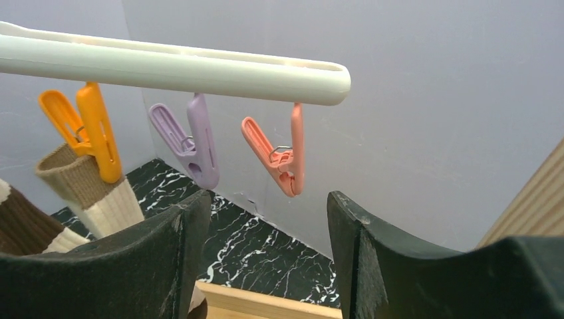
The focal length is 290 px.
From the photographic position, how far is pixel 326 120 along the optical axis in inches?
18.99

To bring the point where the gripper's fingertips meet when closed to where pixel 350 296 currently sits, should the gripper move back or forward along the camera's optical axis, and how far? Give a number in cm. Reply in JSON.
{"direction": "back", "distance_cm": 4.6}

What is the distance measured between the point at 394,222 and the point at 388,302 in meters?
0.464

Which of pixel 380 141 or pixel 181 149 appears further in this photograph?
pixel 380 141

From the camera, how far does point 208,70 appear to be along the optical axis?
139mm

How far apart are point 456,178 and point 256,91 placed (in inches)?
14.63

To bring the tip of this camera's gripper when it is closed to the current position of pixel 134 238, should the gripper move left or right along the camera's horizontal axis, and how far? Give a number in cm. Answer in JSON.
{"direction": "left", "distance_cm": 3.5}

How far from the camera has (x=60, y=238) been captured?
0.262 metres

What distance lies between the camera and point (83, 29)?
0.585m

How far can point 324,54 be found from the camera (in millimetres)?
436

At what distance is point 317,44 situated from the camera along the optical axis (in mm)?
434

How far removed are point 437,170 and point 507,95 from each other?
0.128 m

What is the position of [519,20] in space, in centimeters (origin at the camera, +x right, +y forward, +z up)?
(24.8, 30.0, 14.9)

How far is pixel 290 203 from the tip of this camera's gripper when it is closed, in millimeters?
476

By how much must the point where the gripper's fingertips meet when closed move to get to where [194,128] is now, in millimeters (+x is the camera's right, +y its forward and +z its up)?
(-41, 10, 36)

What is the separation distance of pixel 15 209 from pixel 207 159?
7.02 inches

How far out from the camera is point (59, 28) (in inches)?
21.73

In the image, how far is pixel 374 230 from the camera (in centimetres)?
8.9

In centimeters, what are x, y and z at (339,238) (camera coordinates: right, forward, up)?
(2.4, 12.0, -3.2)

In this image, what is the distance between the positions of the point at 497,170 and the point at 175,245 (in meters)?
0.417

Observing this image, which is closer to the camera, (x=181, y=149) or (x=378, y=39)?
(x=181, y=149)

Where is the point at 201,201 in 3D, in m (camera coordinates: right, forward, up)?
(-0.037, 0.131, -0.018)

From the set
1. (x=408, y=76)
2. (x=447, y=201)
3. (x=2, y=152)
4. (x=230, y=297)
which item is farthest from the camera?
(x=2, y=152)

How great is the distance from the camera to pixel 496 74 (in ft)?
1.079

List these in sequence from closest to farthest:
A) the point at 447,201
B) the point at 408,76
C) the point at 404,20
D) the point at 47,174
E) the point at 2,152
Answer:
the point at 47,174 < the point at 404,20 < the point at 408,76 < the point at 447,201 < the point at 2,152

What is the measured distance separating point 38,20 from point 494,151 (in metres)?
0.774

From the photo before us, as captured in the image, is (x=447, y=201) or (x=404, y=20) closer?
(x=404, y=20)
